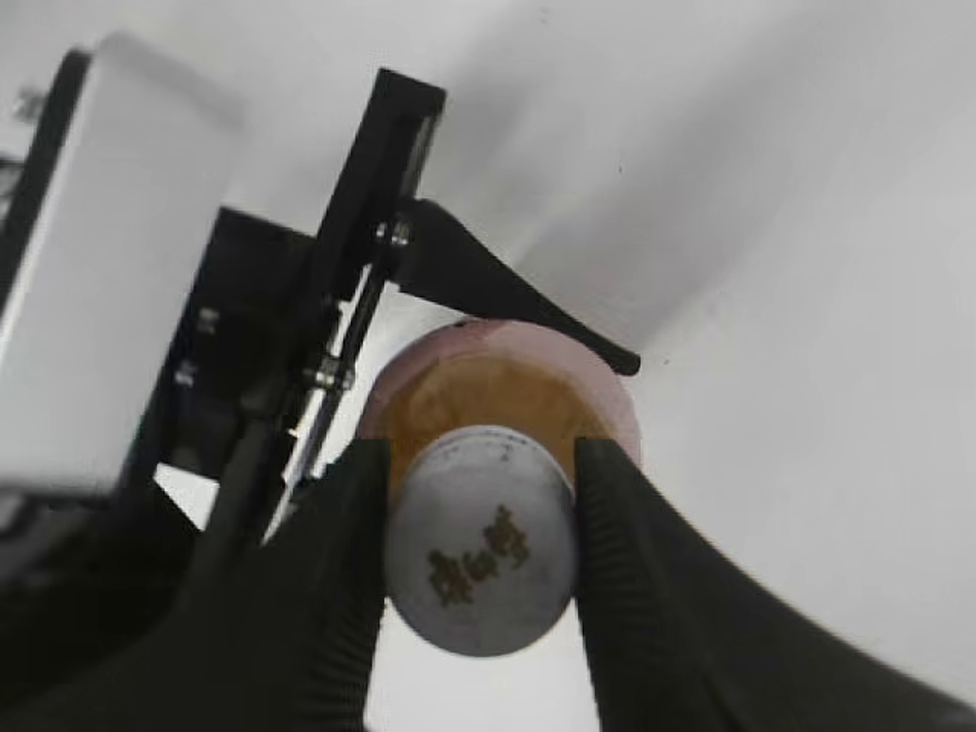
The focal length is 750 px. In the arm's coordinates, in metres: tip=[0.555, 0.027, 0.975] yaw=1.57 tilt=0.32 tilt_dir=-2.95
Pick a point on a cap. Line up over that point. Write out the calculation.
Cap: pixel (481, 540)
Where the gripper would land: (484, 495)
Offset right in the picture: about 0.001 m
Offset up in the picture: about 0.001 m
Picture right, in the arm's axes = (cos(yaw), sin(yaw)) = (cos(1.57), sin(1.57)) = (0.001, 1.000)
Picture up, in the arm's axes = (-sin(yaw), cos(yaw)) = (-1.000, 0.001)
Move = offset right * picture right + offset up * picture up = 0.001 * (0.001, 1.000) + 0.001 * (-1.000, 0.001) = (-0.001, 0.001) m
New position = tip + move = (0.555, 0.027) + (-0.001, 0.001) = (0.554, 0.028) m
Length of the move = sqrt((-0.001)^2 + 0.001^2) = 0.001 m
Already lined up (within 0.02 m)? 0.001 < 0.02, so yes
